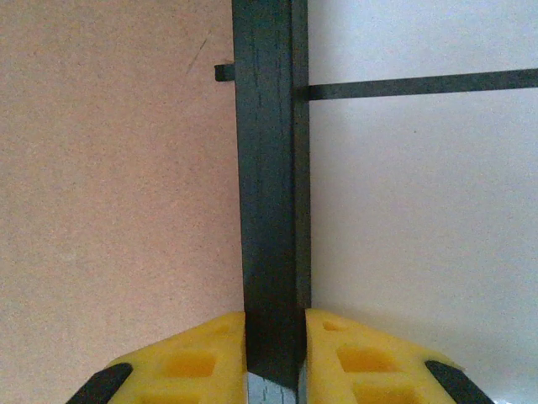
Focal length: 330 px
For alignment with the board near [118, 168], would you move the gripper left or right? Answer: left
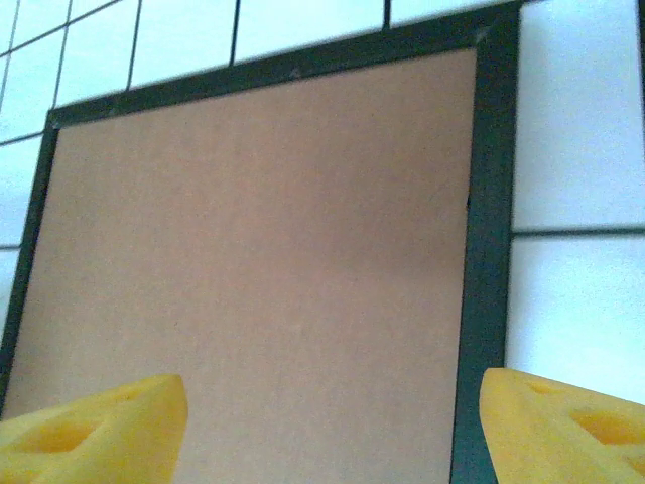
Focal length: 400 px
For alignment with the board near [262, 262], would you move the gripper left or right? Answer: left
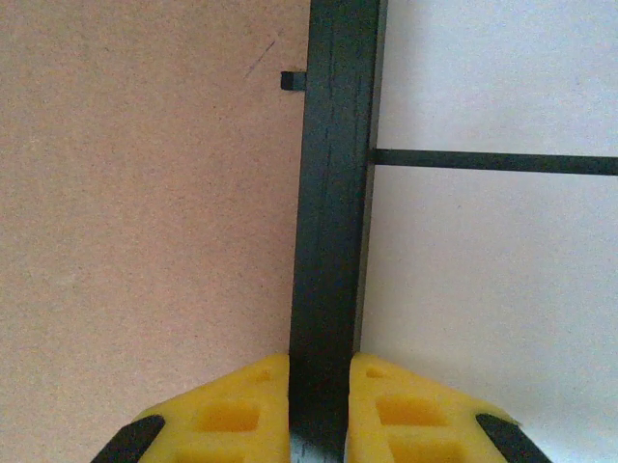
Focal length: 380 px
For alignment with the backing board near [145, 212], would you move the gripper left or right? Answer: left
